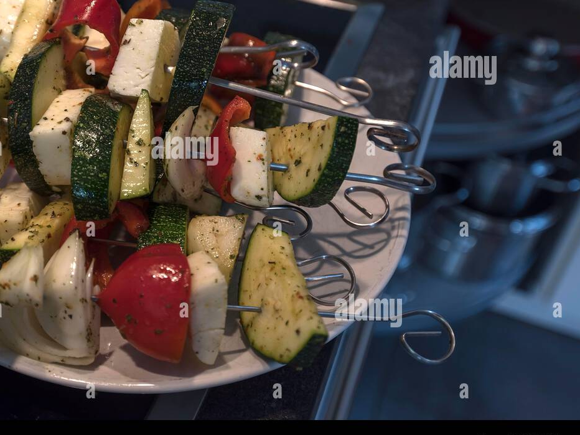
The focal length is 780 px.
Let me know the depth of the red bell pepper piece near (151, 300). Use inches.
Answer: 12.8
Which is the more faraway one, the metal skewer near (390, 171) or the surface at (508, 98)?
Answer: surface at (508, 98)
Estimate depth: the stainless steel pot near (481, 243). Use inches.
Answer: 30.1
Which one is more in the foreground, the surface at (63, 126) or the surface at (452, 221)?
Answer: surface at (63, 126)
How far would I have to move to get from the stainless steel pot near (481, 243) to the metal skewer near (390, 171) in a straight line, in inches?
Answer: 16.8
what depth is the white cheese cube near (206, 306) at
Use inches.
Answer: 12.8
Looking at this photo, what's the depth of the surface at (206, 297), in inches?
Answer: 12.8
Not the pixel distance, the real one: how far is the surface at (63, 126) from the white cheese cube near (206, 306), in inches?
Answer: 4.2
